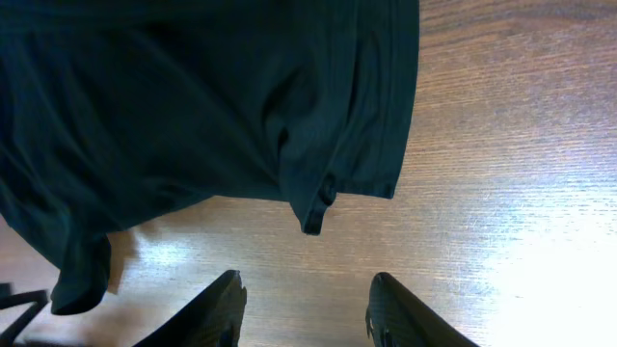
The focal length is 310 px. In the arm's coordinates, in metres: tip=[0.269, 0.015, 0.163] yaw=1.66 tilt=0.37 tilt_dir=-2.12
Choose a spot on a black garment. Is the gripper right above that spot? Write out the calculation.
Black garment: at (180, 101)
Spot straight below the gripper: (370, 173)
Gap right in the image ≈ -0.180 m
Gap up in the image ≈ 0.057 m
Image right, in the arm's axes = (cos(yaw), sin(yaw)) = (cos(1.66), sin(1.66)) = (-0.089, 0.996)
Image up, in the arm's axes = (-sin(yaw), cos(yaw)) = (-0.996, -0.089)
Move = gap right × image right + gap up × image up = -0.180 × (-0.089, 0.996) + 0.057 × (-0.996, -0.089) = (-0.041, -0.184) m
Goal = tip + move = (0.269, 0.015) + (-0.041, -0.184) = (0.228, -0.169) m
Length of the move = √((-0.041)² + (-0.184)²) = 0.189 m
Lined up (within 0.02 m)? 0.189 ≥ 0.02, so no
